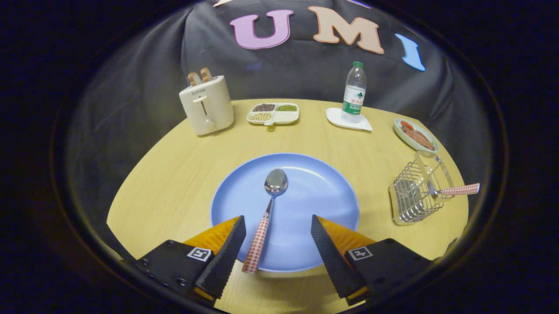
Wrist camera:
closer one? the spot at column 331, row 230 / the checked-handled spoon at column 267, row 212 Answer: The spot at column 331, row 230 is closer to the camera.
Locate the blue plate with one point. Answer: column 322, row 196
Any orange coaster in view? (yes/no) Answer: No
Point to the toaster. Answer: column 207, row 104
